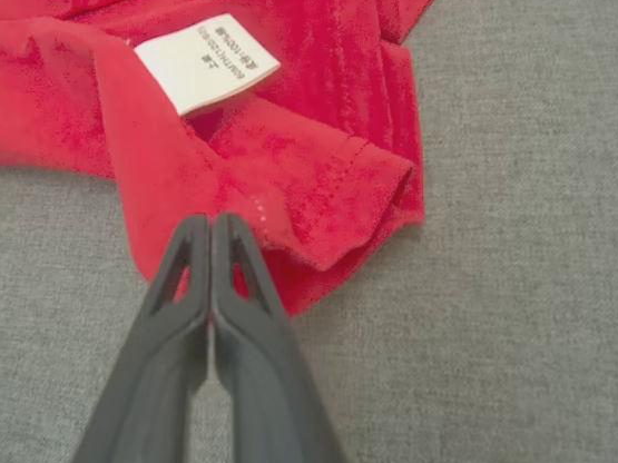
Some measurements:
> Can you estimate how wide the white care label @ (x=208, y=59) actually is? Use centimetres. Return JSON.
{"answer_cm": 3.2}
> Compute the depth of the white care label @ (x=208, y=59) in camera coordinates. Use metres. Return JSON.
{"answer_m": 0.154}
